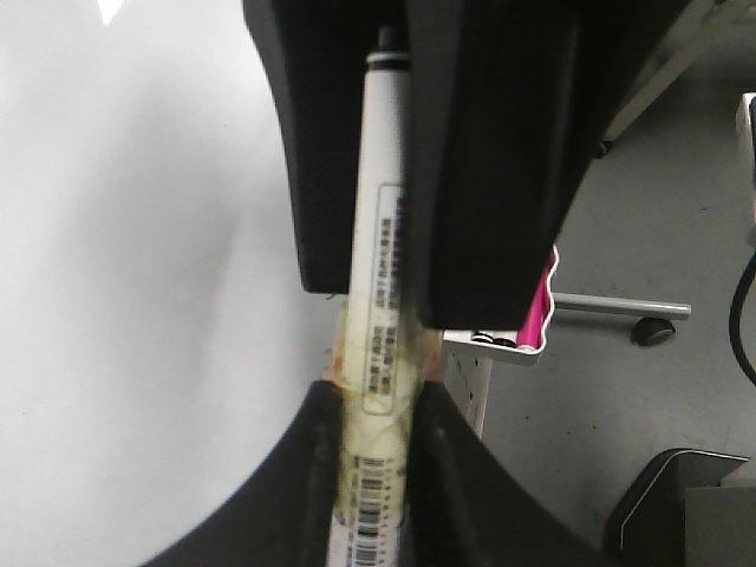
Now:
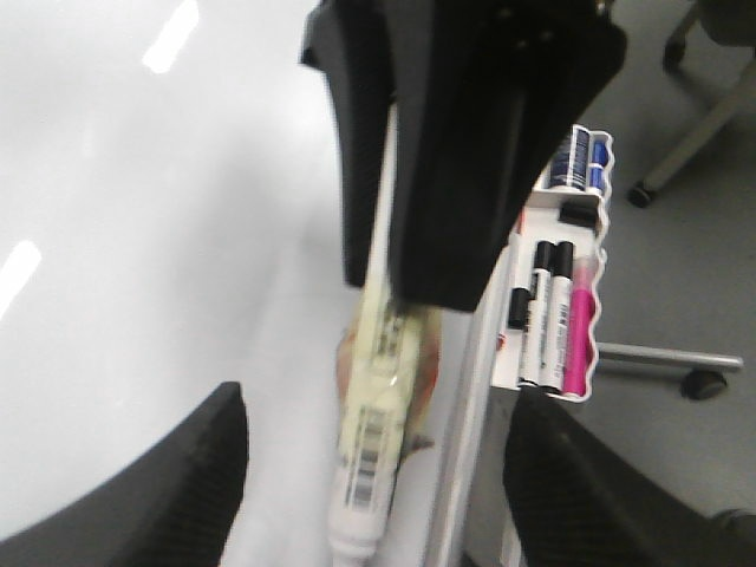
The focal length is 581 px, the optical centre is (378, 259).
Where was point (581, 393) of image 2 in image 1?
[536, 346]
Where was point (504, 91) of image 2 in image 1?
moved
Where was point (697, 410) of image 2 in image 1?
[645, 356]
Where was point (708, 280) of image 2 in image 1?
[660, 230]
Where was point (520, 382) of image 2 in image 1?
[475, 335]
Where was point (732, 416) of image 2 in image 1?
[679, 361]
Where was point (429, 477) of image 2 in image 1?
hidden
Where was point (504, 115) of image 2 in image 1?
moved
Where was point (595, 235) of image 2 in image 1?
hidden
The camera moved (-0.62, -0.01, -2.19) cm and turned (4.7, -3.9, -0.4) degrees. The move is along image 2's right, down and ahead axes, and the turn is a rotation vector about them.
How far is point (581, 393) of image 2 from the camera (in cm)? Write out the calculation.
Match in image 1: (536, 346)
Lens distortion: small
Corrected for the turn = (536, 346) rotated by (-4.7, 3.9, 0.4) degrees = (582, 399)
Parallax in y = 399 − 393 = 6 px, too small to triangulate
Depth by eye ≈ 42.8 cm
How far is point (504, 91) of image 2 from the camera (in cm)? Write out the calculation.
Match in image 1: it moved, so can't triangulate
Depth by eye ≈ 11.7 cm
